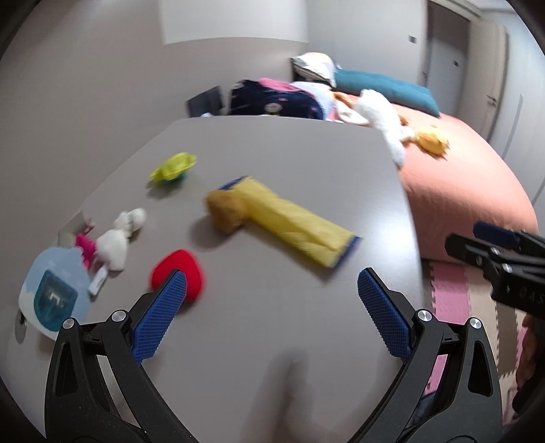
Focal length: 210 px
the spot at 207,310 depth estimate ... 149 mm
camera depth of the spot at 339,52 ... 1993 mm
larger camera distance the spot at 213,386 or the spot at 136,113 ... the spot at 136,113
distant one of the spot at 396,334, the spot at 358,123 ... the spot at 358,123
